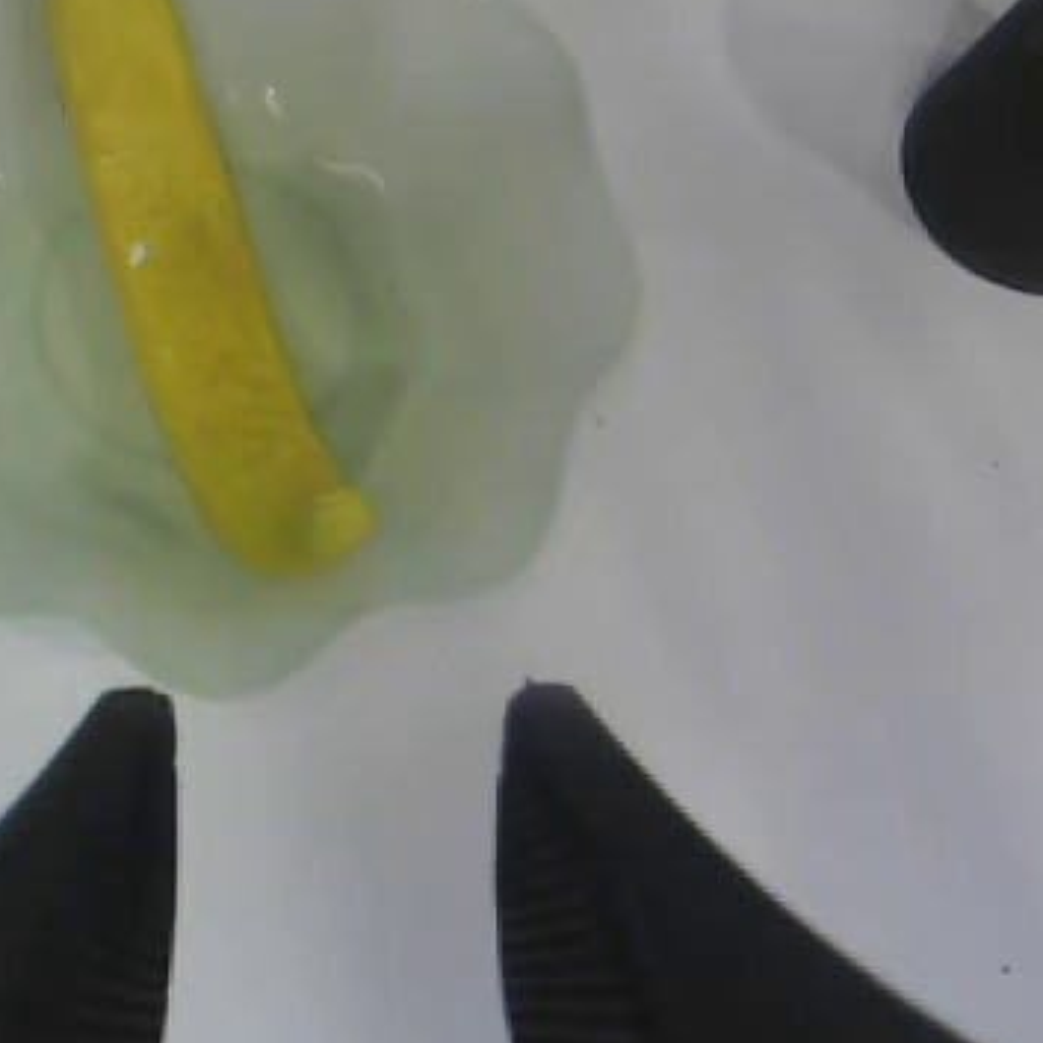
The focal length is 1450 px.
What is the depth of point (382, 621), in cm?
39.1
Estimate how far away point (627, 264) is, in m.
0.377
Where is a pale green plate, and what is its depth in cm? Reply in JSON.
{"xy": [403, 119], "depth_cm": 41.2}
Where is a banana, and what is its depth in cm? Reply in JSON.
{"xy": [270, 488], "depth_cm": 34.0}
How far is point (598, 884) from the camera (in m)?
0.087
